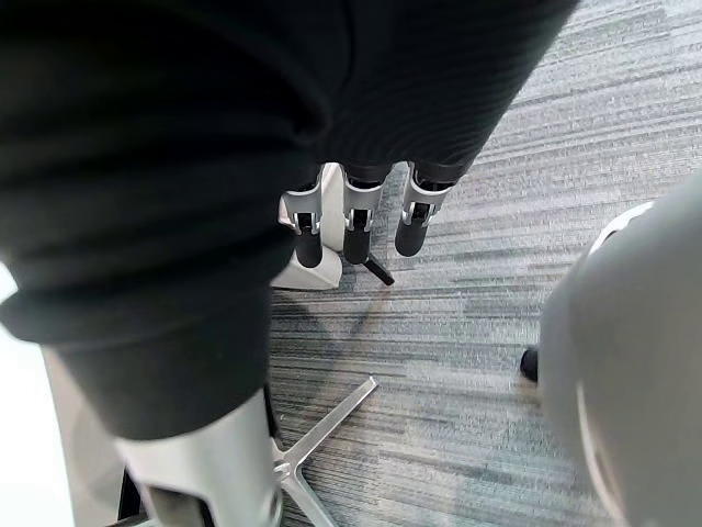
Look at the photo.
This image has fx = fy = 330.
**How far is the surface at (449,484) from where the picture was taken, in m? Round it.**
0.52 meters

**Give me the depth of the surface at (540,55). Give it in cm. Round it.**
7 centimeters

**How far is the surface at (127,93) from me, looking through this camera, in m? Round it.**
0.04 meters

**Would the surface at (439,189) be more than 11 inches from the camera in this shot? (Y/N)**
N

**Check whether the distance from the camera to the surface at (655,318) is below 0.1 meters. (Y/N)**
N

